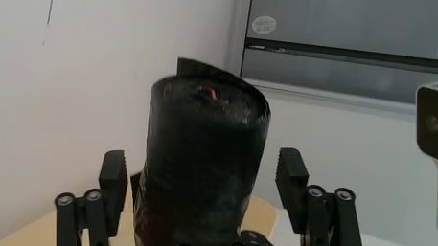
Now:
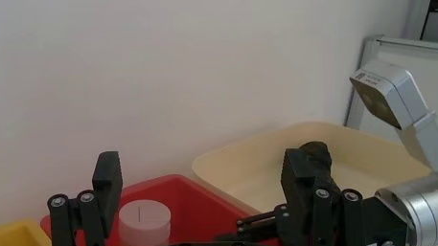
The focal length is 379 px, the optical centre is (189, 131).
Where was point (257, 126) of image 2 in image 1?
[78, 185]
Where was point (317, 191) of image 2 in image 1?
on the gripper
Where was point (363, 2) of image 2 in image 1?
[185, 41]
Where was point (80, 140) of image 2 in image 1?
out of view
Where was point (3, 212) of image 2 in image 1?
out of view
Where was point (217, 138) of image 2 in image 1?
[23, 211]
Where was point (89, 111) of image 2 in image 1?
out of view
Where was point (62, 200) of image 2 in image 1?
on the gripper
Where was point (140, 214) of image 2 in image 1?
out of view
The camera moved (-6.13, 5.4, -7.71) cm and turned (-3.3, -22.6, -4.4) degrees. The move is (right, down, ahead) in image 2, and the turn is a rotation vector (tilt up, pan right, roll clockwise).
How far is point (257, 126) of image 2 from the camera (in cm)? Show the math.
Match in image 1: (78, 185)
Lens distortion: small
Corrected for the turn = (78, 185) rotated by (3.3, 22.6, 4.4) degrees = (228, 158)
Shift in y = 158 - 126 = 32 px
Pixels from centre = 158 - 131 = 27 px
Depth = (focal length * move down - pixels from centre * move ahead) / shift = (379 * 5.4 - 27 * (-7.71)) / 32 = (2046.6 - (-208.17)) / 32 = 2254.77 / 32 = 70.5 cm
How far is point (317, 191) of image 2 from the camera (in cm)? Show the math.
Match in image 1: it moves with the camera, so can't triangulate
Depth ~ 15.3 cm
